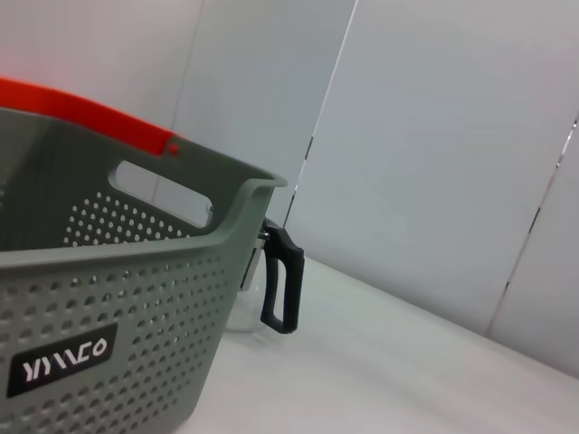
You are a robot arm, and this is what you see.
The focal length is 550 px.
### Find the real distance, not the image one, between pixel (170, 78) and pixel (322, 94).
[A] 39.3 cm
[B] 22.0 cm
[A] 39.3 cm

### Find the distance between pixel (99, 407) and pixel (464, 152).
[A] 72.7 cm
[B] 144.4 cm
[C] 18.4 cm
[D] 36.6 cm
[A] 72.7 cm

### Which is closer to the camera if you compare pixel (322, 94) and pixel (117, 212)?
[A] pixel (117, 212)
[B] pixel (322, 94)
[A] pixel (117, 212)

### For this image, determine the depth of pixel (464, 152).
[A] 28.1 cm
[B] 87.6 cm
[C] 49.6 cm
[D] 154.6 cm
[B] 87.6 cm

### How far is pixel (170, 78) from me, looking through this camera?
[A] 63.3 cm
[B] 118.7 cm
[A] 63.3 cm

### What's the distance to pixel (511, 131) from the camera position?
[A] 155.4 cm
[B] 45.8 cm
[C] 84.4 cm
[C] 84.4 cm

